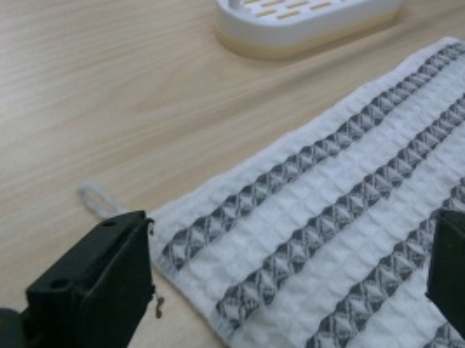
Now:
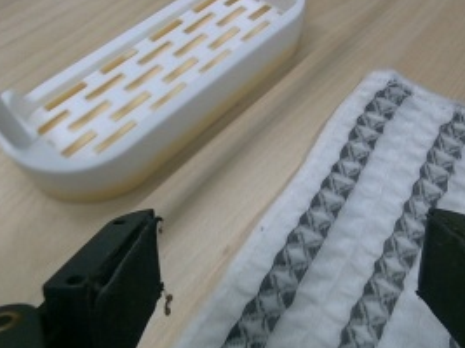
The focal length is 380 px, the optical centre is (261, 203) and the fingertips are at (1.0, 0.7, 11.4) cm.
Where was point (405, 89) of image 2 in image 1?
out of view
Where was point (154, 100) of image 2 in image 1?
[311, 5]
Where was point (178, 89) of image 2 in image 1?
[326, 4]
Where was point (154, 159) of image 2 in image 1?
[304, 38]
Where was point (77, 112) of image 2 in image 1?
out of view
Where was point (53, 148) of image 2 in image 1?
[250, 11]
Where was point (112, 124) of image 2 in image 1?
[286, 9]
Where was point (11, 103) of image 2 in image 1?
out of view
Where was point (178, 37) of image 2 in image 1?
out of view
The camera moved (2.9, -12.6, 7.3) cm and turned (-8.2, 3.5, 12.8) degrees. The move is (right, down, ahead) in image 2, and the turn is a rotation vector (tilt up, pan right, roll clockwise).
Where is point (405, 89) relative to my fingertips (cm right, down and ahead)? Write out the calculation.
Same point in image 1: out of view, so can't triangulate
Estimated depth ≈ 19.5 cm
Right of the camera = (x − centre x) × depth ÷ focal length = (405 − 261) × 19.5 ÷ 380 = 7.4 cm
Down from the camera = (y − centre y) × depth ÷ focal length = (89 − 203) × 19.5 ÷ 380 = -5.8 cm
Offset = (right, down, depth) − fingertips = (7.4, -5.8, 19.5) − (1.0, 0.7, 11.4) = (6.4, -6.5, 8.1) cm
Between the fingers? no
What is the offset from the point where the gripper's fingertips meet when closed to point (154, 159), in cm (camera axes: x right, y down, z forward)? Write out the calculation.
Same point in image 1: (304, 38)
Lens distortion: small
Corrected for the turn = (304, 38) rotated by (8.2, -3.5, -12.8) degrees = (236, -34)
Parallax in y = -34 − 159 = -193 px
Pixels from centre = -34 − 203 = -237 px
Depth = (focal length × move down − pixels from centre × move ahead) ÷ parallax = (380 × (-12.6) − (-237) × 7.3) ÷ (-193) = (-4788 − (-1730.1)) ÷ (-193) = -3057.9 ÷ (-193) = 15.8 cm
Right of the camera = (x − centre x) × depth ÷ focal length = (154 − 261) × 15.8 ÷ 380 = -4.4 cm
Down from the camera = (y − centre y) × depth ÷ focal length = (159 − 203) × 15.8 ÷ 380 = -1.8 cm
Offset = (right, down, depth) − fingertips = (-4.4, -1.8, 15.8) − (1.0, 0.7, 11.4) = (-5.4, -2.5, 4.4) cm
Between the fingers? no
